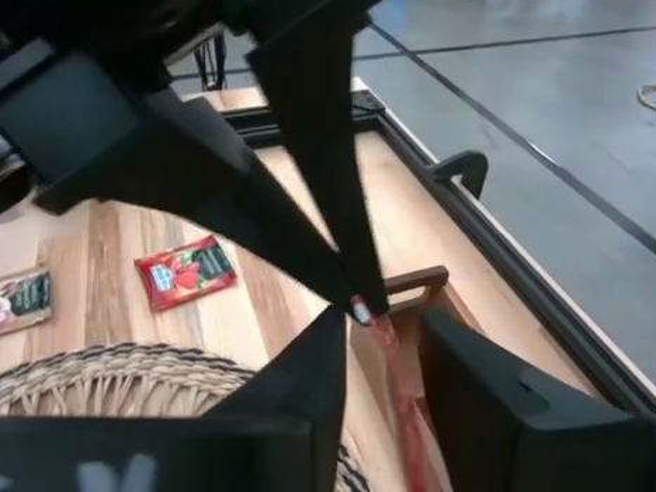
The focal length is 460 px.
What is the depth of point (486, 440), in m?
0.07
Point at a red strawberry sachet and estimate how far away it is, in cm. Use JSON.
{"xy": [188, 272], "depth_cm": 40.6}
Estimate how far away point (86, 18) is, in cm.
7.6
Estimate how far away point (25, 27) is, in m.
0.07
